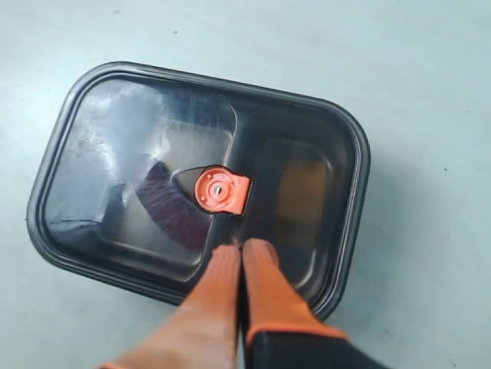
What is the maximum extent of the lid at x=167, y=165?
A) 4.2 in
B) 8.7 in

B) 8.7 in

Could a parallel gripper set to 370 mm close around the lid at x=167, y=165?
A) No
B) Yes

B) Yes

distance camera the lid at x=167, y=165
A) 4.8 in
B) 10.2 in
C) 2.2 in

B) 10.2 in

